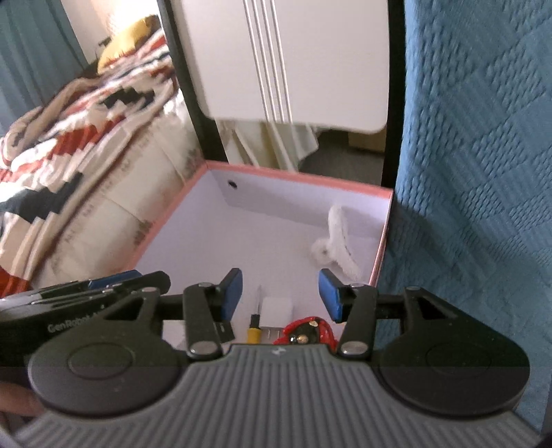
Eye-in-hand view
Prompt: Which sits further from the lens, point 289,152 or point 434,218?
A) point 434,218
B) point 289,152
Response: B

Prompt: Estimate the distance from the camera to point 317,231.
A) 19.4 cm
B) 9.0 cm
C) 41.7 cm
Response: C

Prompt: Give the depth of point 370,68 relative to the camera.
A) 46.7 cm
B) 23.0 cm
Response: B

Prompt: What is the depth value of point 182,63?
A) 33.3 cm
B) 60.3 cm
Response: A

